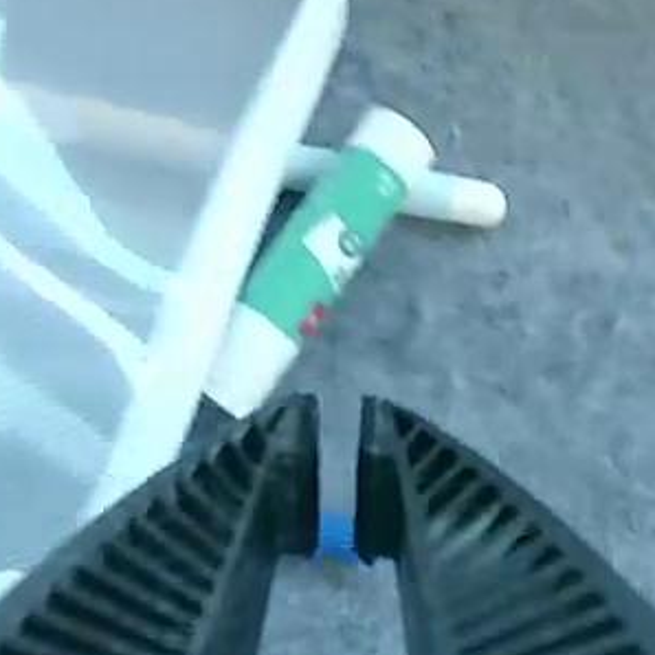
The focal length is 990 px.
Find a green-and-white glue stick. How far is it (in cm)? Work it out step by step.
Position in the image: (297, 280)
Edge pixels: (214, 401), (407, 121)
Size in the image = sqrt((407 - 214)^2 + (401 - 121)^2) = 340 px
Actual size: about 8.3 cm
Depth = focal length * actual size / size in the image = 990 * 8.3 / 340 = 24.2 cm
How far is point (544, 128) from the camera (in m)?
0.289
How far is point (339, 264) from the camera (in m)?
0.234
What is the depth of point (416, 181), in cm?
25.6
